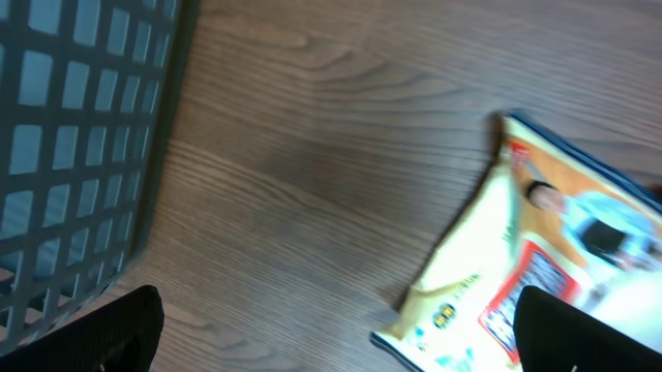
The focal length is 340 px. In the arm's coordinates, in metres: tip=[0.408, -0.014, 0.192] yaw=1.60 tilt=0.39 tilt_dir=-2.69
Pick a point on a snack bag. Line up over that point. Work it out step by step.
Snack bag: pixel (557, 228)
Spot straight below the gripper: (369, 205)
Error right in the image ≈ 0.119 m
Error up in the image ≈ -0.001 m
Image right, in the arm's axes = (cos(yaw), sin(yaw)) = (cos(1.60), sin(1.60)) = (-0.029, 1.000)
Image up, in the arm's axes = (-sin(yaw), cos(yaw)) = (-1.000, -0.029)
Move = error right × image right + error up × image up = 0.119 × (-0.029, 1.000) + (-0.001) × (-1.000, -0.029) = (-0.002, 0.119) m
Goal = tip + move = (0.408, -0.014) + (-0.002, 0.119) = (0.406, 0.105) m
Length of the move = √((-0.002)² + 0.119²) = 0.119 m
Already lined up (within 0.02 m)? 0.119 ≥ 0.02, so no
